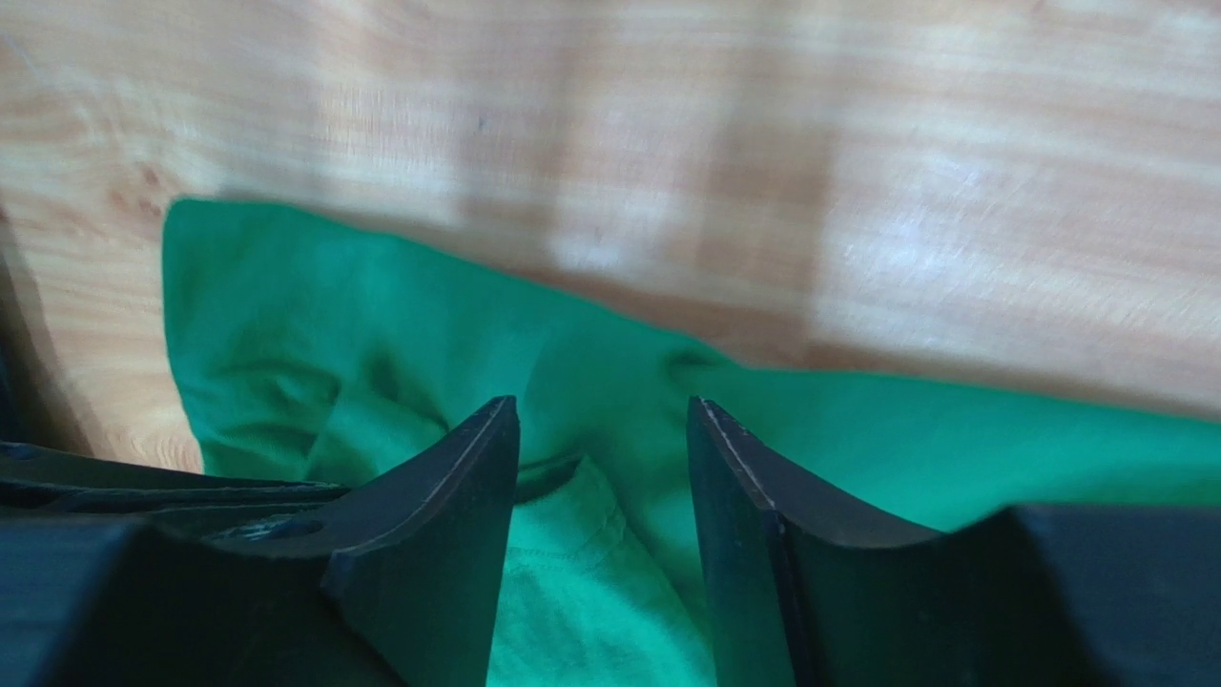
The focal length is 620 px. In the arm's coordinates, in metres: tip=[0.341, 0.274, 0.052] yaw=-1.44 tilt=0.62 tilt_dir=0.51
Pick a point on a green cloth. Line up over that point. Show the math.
Green cloth: at (349, 337)
Where the gripper would land: (615, 389)
Gap right in the picture ≈ -0.083 m
Gap up in the picture ≈ 0.007 m
Picture right, in the arm's axes = (cos(yaw), sin(yaw)) = (cos(-1.44), sin(-1.44)) = (0.130, -0.991)
Picture up, in the arm's axes = (-sin(yaw), cos(yaw)) = (0.991, 0.130)
Move = gap right · picture right + gap up · picture up = -0.083 · (0.130, -0.991) + 0.007 · (0.991, 0.130) = (-0.004, 0.083) m
Target = tip + move = (0.341, 0.274) + (-0.004, 0.083) = (0.337, 0.357) m
Length of the move = √((-0.004)² + 0.083²) = 0.083 m
Lined up to begin with (within 0.02 m)? 0.083 ≥ 0.02, so no
